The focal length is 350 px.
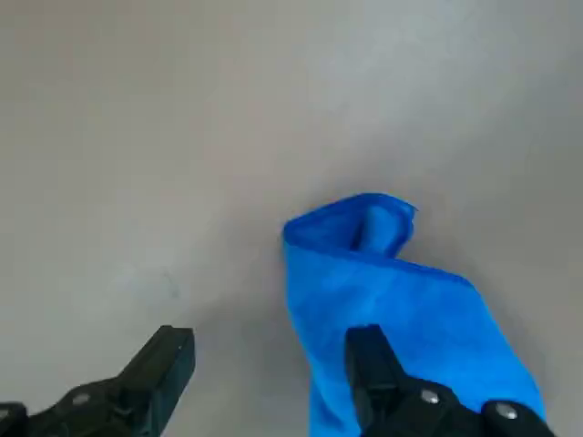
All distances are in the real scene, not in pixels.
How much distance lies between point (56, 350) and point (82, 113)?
176 mm

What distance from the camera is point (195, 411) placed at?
0.256 metres

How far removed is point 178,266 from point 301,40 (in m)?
0.163

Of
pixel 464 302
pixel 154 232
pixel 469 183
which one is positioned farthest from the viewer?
pixel 154 232

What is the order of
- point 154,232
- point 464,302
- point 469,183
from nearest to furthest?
point 464,302
point 469,183
point 154,232

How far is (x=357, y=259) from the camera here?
0.185 metres

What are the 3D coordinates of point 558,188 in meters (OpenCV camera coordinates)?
(0.153, -0.020, 0.201)

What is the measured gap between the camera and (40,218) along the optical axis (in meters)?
0.245

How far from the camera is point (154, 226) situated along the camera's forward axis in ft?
0.773

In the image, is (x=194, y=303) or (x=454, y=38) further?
(x=194, y=303)

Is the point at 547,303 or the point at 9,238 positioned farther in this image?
the point at 9,238

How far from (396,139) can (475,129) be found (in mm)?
44

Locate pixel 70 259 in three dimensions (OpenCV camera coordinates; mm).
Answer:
(-158, 26, 248)

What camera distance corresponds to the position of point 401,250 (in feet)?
0.715

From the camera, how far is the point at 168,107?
22.2 centimetres

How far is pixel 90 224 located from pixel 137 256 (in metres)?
0.039

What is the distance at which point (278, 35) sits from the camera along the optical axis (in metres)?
0.207

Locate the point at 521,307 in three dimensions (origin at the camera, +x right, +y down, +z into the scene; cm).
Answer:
(14.0, 5.2, 21.5)

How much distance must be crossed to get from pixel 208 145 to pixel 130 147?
53 mm

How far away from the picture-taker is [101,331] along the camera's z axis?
0.254 meters

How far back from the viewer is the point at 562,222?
0.670ft

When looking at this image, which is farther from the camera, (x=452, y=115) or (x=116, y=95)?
(x=116, y=95)

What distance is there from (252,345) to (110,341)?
106mm
